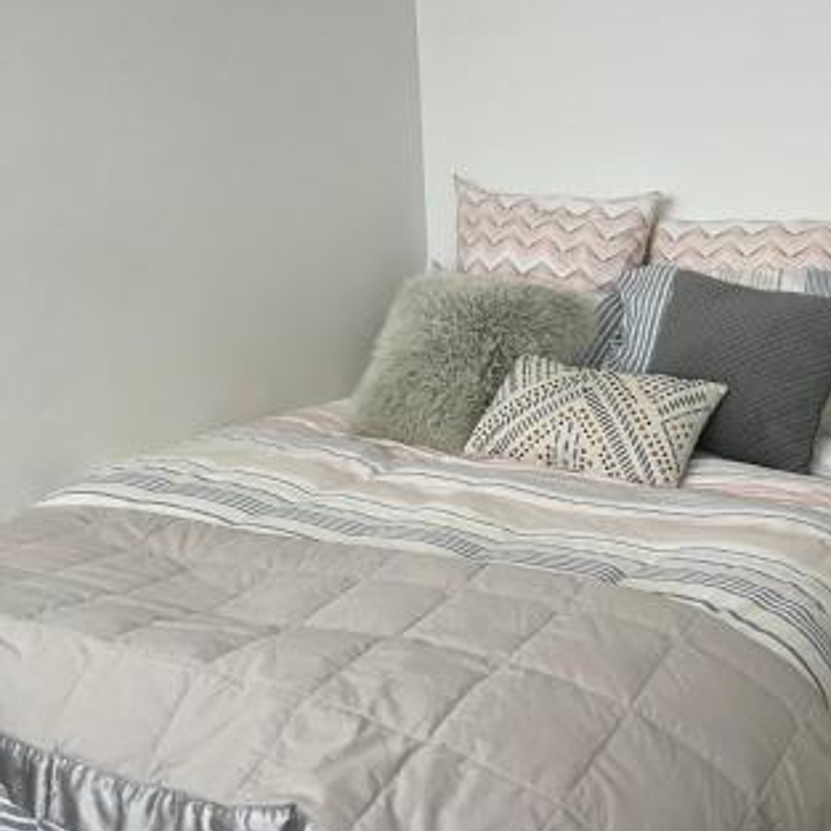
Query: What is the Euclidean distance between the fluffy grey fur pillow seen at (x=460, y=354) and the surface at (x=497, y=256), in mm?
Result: It comes to 552 mm.
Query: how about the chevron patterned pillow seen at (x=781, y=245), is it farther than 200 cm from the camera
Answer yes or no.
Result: yes
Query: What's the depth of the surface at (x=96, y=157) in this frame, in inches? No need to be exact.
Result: Close to 111 in.
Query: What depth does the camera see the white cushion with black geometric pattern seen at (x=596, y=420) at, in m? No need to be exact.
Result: Close to 2.66 m.
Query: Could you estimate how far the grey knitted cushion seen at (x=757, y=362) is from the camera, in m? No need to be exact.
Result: Close to 2.69 m.
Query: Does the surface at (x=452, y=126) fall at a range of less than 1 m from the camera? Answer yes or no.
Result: no
